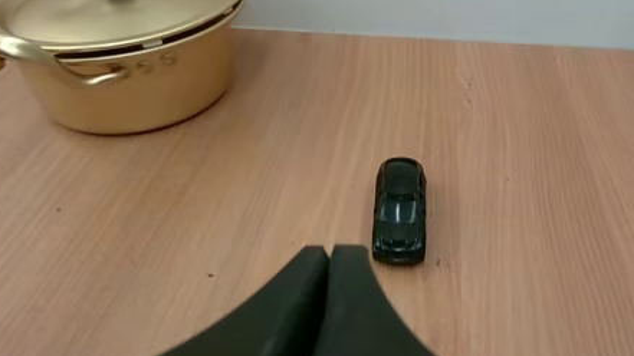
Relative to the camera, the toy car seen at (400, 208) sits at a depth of 11 in.
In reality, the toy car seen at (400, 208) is 1 in wide.
